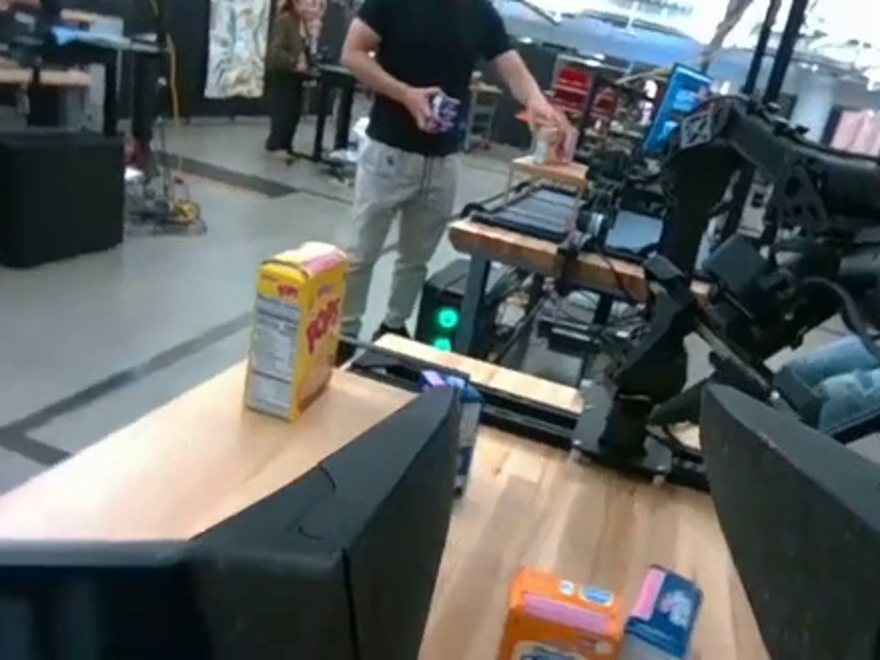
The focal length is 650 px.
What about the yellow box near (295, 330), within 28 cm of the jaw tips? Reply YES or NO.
NO.
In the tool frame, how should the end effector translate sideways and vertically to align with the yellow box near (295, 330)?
Left by 18.4 cm and down by 12.5 cm.
